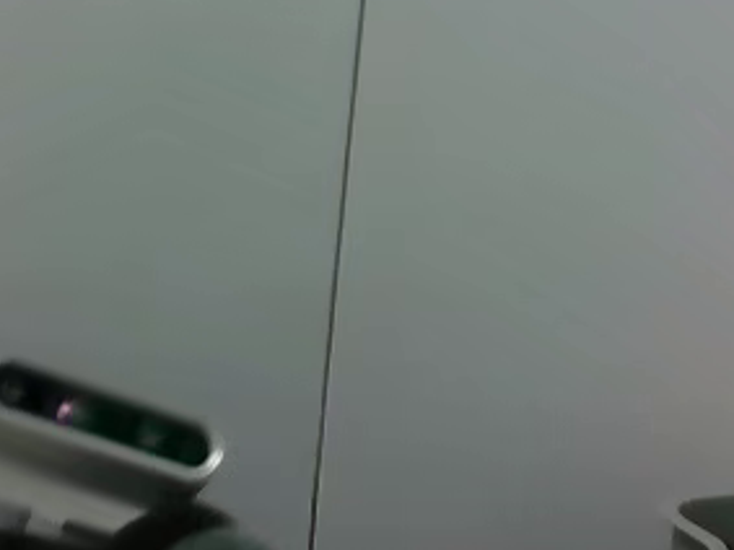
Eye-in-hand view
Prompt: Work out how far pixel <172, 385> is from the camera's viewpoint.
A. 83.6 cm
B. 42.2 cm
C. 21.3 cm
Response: A

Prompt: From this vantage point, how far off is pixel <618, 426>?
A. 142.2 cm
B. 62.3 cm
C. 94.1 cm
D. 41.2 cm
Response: C

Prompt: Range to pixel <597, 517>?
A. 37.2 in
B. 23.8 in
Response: A

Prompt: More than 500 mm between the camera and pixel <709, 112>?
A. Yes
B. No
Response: A

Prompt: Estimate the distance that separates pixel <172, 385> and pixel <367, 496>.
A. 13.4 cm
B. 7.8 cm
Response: A

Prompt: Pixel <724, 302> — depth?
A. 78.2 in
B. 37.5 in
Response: B

